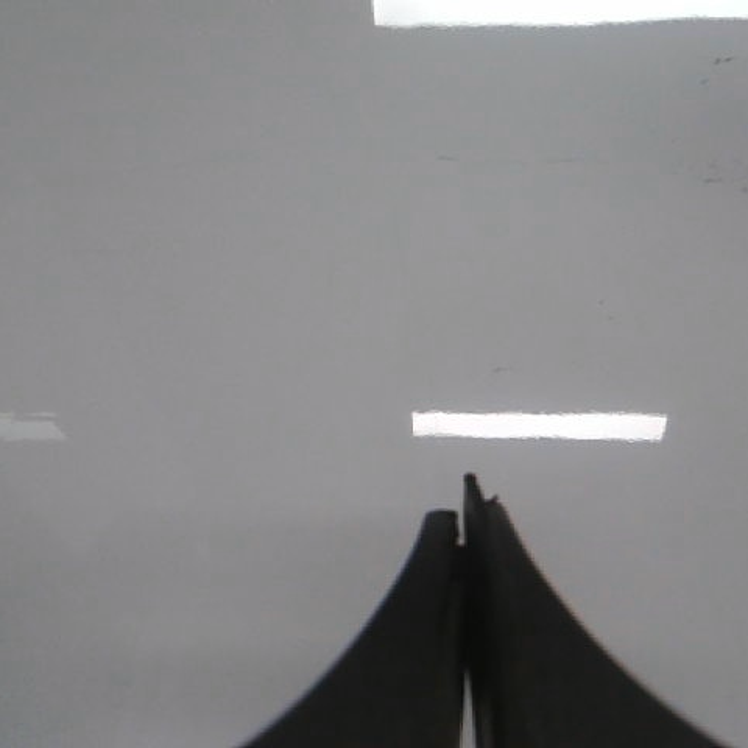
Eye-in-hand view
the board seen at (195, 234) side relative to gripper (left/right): Left.
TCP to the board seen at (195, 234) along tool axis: 25.3cm.
